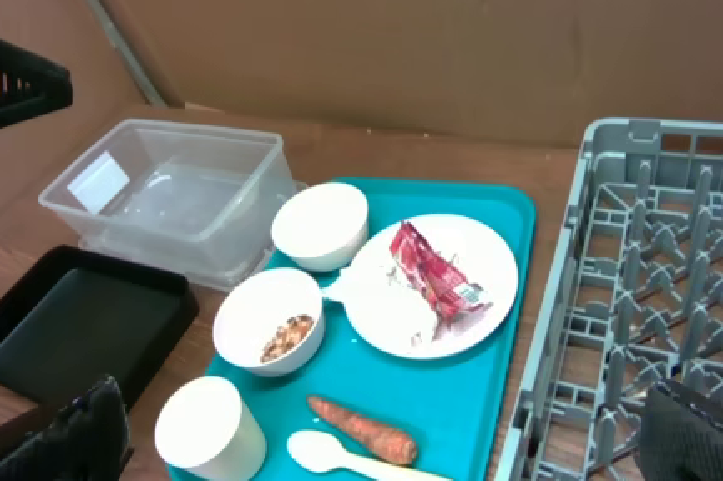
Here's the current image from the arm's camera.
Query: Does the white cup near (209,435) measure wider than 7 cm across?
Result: yes
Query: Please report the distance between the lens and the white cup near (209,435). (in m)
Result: The depth is 0.447 m.
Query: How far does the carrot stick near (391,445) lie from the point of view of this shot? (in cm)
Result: About 45.9 cm from the camera.
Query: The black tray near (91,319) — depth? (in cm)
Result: I'd say 68.9 cm.
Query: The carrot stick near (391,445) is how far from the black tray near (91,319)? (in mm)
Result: It's about 448 mm.
